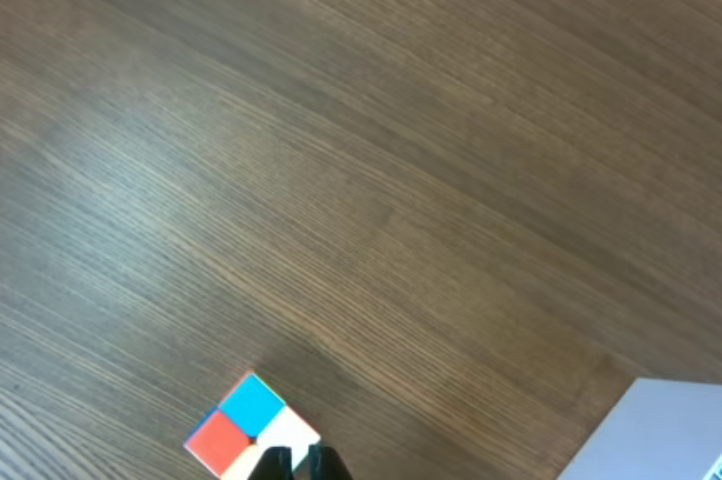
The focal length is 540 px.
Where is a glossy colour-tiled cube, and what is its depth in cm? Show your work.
Position in the image: (250, 424)
Edge pixels: (217, 476), (286, 405)
Apparent size = √((286 - 217)² + (476 - 405)²) = 99 px
Real size ≈ 4.8 cm
Distance from the camera = focal length × real size / apparent size = 540 × 4.8 / 99 = 26.2 cm
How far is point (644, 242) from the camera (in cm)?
35.7
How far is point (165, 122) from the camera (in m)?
0.337
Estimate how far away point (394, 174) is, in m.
0.347
